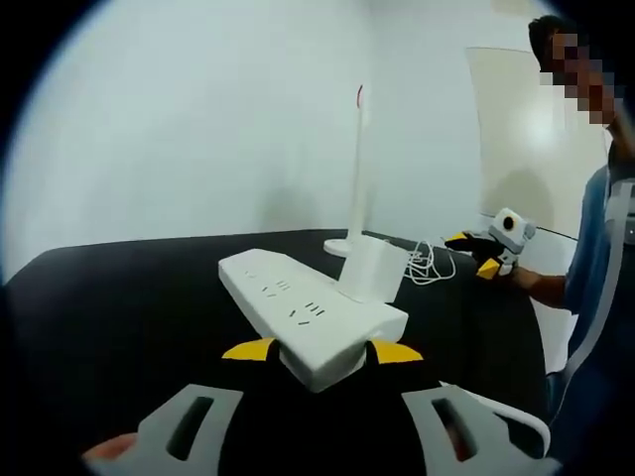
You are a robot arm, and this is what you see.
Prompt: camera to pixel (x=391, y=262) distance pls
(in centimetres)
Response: Somewhere near 16.7 cm.

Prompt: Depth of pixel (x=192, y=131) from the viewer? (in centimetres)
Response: Its depth is about 40.8 cm.

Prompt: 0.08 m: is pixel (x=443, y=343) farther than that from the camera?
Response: yes

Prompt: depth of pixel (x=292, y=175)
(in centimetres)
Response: About 65.2 cm.

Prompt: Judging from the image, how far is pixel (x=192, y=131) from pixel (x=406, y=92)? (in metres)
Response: It's about 0.793 m.

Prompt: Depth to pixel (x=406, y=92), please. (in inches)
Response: Looks like 25.6 in.

